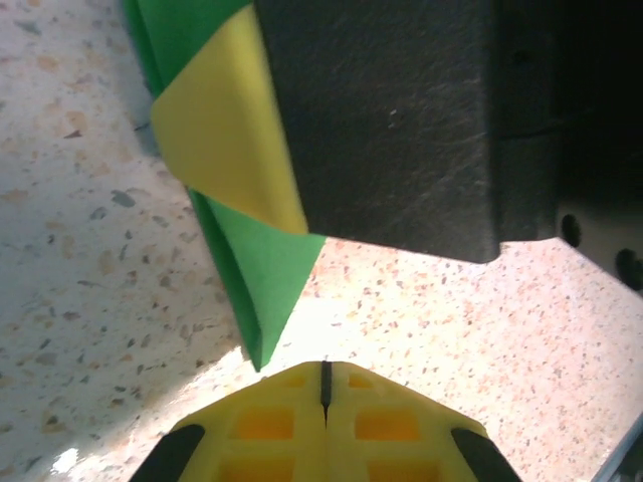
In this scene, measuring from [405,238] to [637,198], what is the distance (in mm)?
34

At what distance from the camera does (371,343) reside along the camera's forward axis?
135 mm

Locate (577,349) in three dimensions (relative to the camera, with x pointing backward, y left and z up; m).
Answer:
(-0.225, -0.149, -0.064)

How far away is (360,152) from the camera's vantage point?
0.200 ft

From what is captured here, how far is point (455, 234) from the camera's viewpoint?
66mm

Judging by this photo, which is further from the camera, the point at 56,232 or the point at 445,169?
the point at 56,232

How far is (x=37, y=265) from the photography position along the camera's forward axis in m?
0.08

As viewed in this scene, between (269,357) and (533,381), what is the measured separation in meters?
0.16

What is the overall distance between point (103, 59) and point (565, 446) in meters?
0.29

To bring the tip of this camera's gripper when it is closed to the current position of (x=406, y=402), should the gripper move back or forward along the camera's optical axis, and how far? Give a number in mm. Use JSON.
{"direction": "back", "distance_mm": 23}

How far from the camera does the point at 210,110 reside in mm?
66

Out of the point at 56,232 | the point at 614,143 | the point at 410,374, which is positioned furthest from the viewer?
the point at 410,374

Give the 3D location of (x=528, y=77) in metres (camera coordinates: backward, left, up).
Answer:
(-0.061, -0.033, 0.026)

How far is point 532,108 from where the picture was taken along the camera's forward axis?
0.06 meters

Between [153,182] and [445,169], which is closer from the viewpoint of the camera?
[445,169]

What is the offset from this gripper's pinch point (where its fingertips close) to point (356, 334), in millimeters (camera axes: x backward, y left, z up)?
(-38, -10, 3)

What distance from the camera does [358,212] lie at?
0.214ft

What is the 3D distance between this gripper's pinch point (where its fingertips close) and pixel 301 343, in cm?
2.7

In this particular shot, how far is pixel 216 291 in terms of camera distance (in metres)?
0.10

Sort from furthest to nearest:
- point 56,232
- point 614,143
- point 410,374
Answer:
point 410,374 > point 56,232 > point 614,143

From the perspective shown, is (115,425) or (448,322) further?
(448,322)

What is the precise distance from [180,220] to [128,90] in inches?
1.22

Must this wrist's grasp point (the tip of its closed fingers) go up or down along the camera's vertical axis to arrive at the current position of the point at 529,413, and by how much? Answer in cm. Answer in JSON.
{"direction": "down", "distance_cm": 5.6}

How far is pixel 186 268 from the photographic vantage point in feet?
0.32

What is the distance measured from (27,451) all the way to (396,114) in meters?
0.10

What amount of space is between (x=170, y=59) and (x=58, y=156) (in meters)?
0.03

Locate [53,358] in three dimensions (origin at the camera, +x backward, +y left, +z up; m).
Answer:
(-0.084, 0.058, -0.026)
